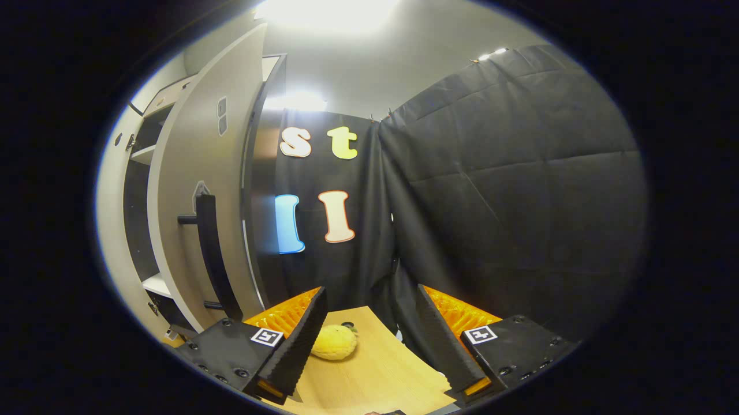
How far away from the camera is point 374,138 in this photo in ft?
4.095

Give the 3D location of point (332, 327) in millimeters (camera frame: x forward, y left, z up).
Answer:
(534, 135, -487)

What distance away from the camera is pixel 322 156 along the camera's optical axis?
101.7 cm

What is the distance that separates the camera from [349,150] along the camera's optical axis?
44.64 inches

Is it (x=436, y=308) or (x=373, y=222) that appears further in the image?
(x=373, y=222)

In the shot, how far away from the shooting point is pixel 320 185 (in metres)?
0.979

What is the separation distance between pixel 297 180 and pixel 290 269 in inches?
20.66

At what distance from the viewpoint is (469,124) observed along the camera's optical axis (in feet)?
1.894

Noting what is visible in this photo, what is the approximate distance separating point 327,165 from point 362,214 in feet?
1.315

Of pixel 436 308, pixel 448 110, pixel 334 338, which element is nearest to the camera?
pixel 436 308

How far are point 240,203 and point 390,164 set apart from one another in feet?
3.209

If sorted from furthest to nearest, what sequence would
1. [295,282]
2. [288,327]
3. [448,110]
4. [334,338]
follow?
[295,282] → [448,110] → [334,338] → [288,327]

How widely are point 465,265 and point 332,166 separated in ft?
3.026

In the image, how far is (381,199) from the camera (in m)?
1.127

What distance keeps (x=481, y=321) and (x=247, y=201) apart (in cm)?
37.7

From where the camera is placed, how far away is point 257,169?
0.330 metres

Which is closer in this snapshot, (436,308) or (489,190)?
(436,308)

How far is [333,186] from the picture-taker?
1.027m

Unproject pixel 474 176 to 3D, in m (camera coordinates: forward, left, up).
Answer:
(0.596, -0.399, 0.149)

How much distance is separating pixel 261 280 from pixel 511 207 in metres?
0.733

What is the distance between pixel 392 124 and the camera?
1.095 meters

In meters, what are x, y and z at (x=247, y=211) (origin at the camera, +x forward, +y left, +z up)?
(0.288, 0.228, -0.001)

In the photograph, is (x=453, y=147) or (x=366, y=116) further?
(x=366, y=116)
